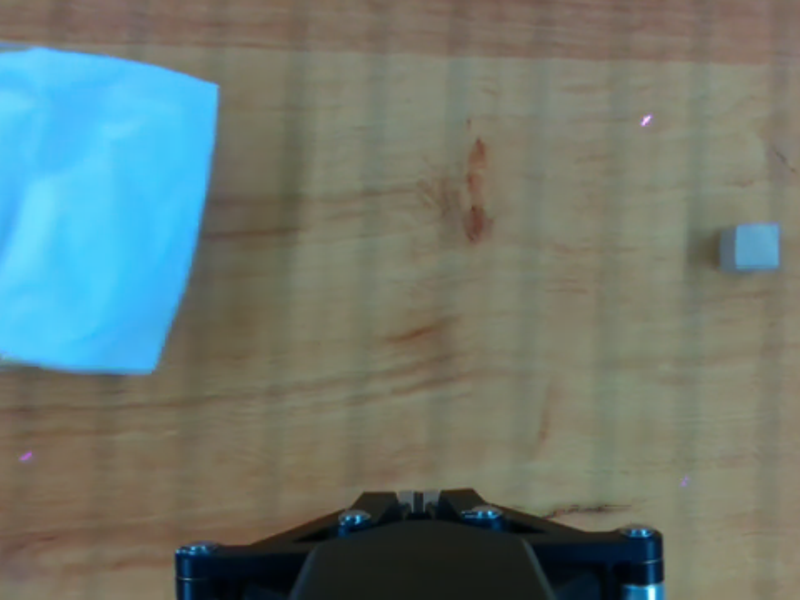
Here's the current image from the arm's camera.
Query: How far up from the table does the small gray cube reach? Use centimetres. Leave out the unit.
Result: 2.1
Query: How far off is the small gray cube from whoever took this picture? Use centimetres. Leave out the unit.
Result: 35.0
